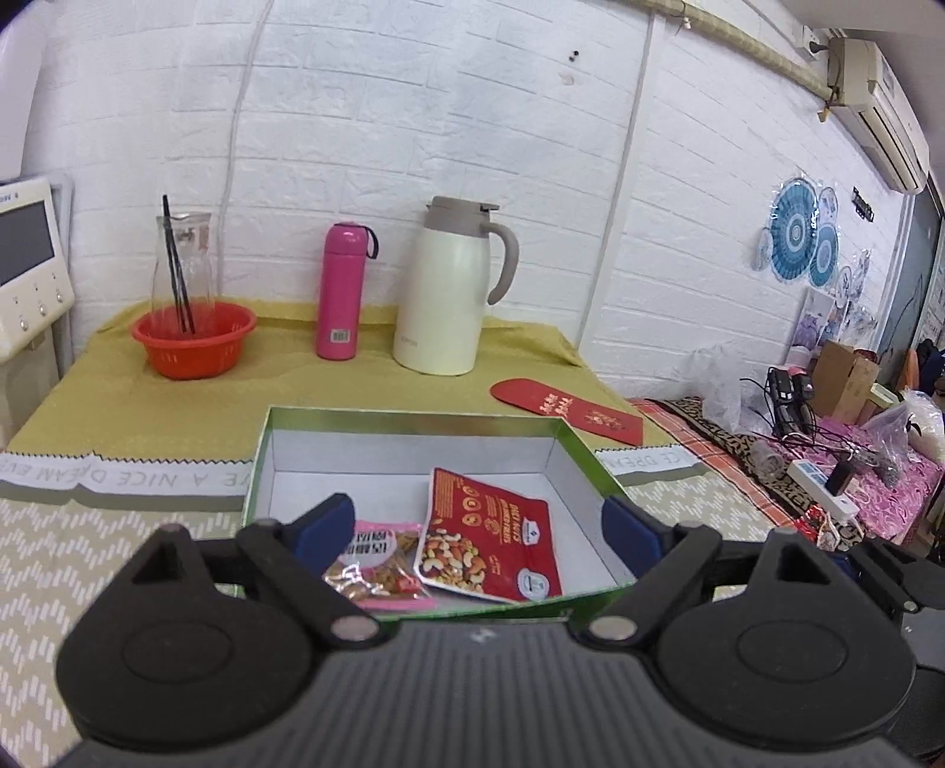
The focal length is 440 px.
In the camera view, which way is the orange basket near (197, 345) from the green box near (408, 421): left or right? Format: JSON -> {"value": "left"}
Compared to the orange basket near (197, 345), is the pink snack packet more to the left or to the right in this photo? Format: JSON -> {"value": "right"}
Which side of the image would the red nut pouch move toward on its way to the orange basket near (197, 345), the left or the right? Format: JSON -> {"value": "left"}
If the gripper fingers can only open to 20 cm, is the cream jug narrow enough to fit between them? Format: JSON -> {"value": true}
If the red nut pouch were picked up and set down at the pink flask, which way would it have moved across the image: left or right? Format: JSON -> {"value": "left"}
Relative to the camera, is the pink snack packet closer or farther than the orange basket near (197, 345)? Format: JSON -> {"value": "closer"}
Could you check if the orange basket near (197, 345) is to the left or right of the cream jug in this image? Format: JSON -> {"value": "left"}
